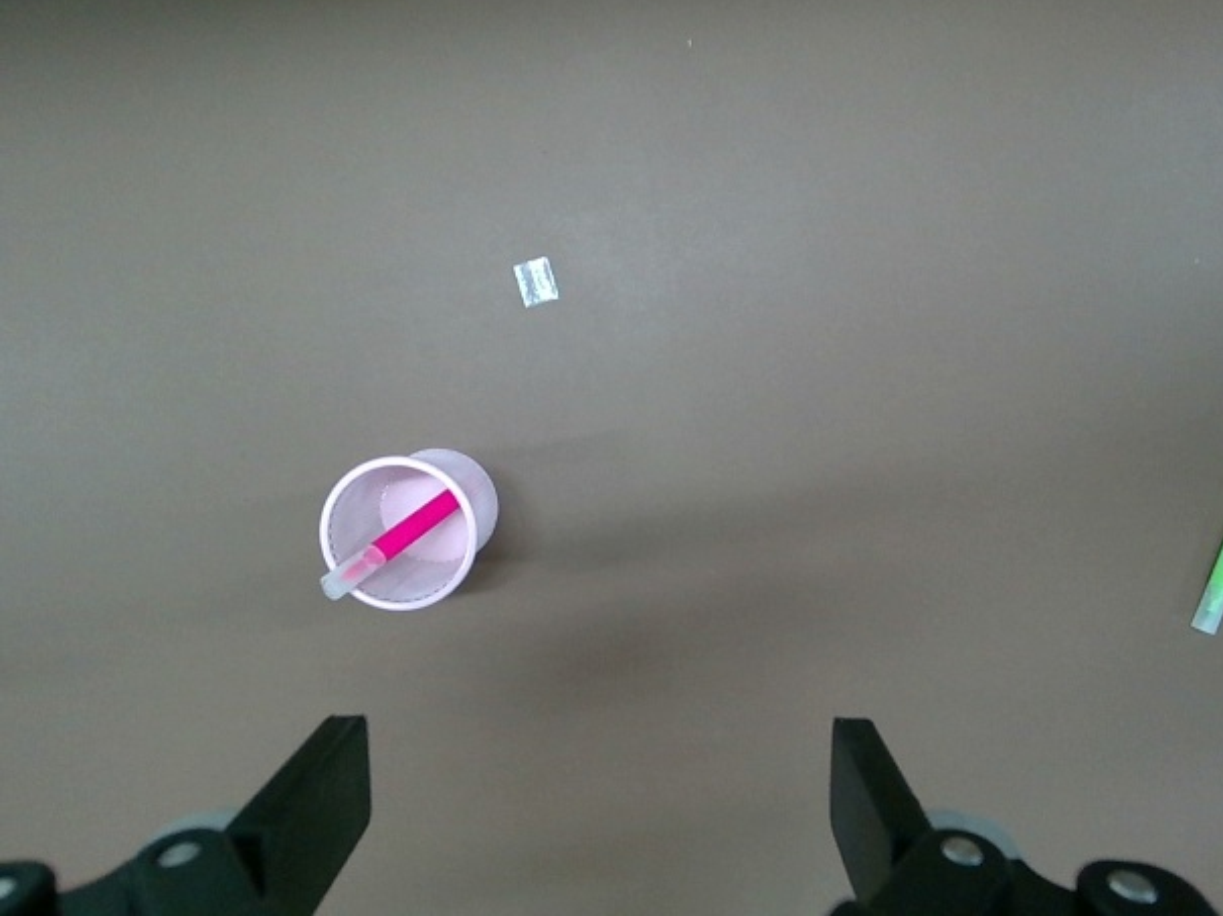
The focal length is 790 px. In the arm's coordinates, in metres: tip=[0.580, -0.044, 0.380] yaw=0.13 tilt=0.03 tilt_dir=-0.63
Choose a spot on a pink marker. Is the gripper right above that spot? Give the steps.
Pink marker: at (348, 573)
Spot straight below the gripper: (626, 469)
Error right in the image ≈ -0.159 m
Error up in the image ≈ -0.042 m
Image right, in the arm's axes = (cos(yaw), sin(yaw)) = (cos(0.13), sin(0.13)) = (0.992, 0.130)
Image up, in the arm's axes = (-sin(yaw), cos(yaw)) = (-0.130, 0.992)
Move = error right × image right + error up × image up = -0.159 × (0.992, 0.130) + (-0.042) × (-0.130, 0.992) = (-0.152, -0.062) m
New position = tip + move = (0.580, -0.044) + (-0.152, -0.062) = (0.428, -0.106) m
Distance to move = √((-0.152)² + (-0.062)²) = 0.164 m
Lined up (within 0.02 m)? 0.164 ≥ 0.02, so no
